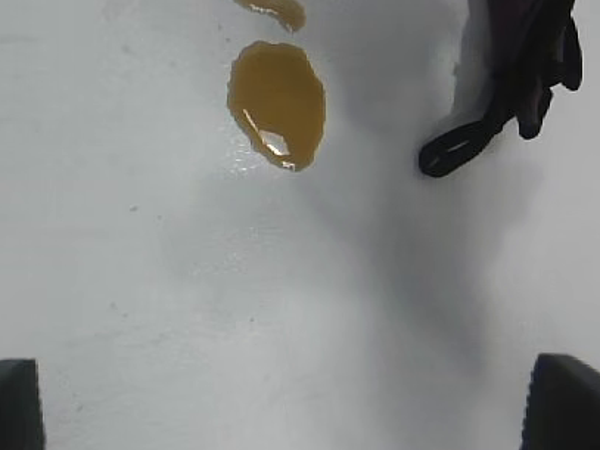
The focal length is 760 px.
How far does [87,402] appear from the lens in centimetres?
29.6

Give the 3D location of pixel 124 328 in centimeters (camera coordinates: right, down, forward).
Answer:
(-7.0, 4.1, 30.3)

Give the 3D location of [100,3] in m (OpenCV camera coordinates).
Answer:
(-0.075, -0.083, 0.287)

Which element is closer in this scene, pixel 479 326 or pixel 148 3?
pixel 148 3

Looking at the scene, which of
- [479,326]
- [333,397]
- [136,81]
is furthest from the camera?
[479,326]

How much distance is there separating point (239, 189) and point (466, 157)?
12.5 cm

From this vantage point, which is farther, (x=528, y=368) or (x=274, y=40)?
(x=528, y=368)

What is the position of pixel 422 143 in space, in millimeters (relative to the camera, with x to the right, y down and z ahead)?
(61, -41, 383)

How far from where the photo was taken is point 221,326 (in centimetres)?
32.8

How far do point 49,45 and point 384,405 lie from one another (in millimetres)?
232

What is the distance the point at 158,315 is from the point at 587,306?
11.24 inches

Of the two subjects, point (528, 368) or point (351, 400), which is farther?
point (528, 368)

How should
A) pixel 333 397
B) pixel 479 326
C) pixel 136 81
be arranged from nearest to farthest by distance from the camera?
1. pixel 136 81
2. pixel 333 397
3. pixel 479 326

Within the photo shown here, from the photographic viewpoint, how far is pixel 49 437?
0.289 meters

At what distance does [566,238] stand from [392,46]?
0.172m

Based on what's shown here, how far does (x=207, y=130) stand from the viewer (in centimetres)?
31.6

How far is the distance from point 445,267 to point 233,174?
13.7 centimetres

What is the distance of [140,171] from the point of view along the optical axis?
0.301 meters

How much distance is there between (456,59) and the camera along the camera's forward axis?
0.391 m

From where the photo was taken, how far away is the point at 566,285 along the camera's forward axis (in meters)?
0.459

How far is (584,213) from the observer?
18.16 inches

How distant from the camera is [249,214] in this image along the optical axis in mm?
331

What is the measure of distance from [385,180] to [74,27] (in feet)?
0.534
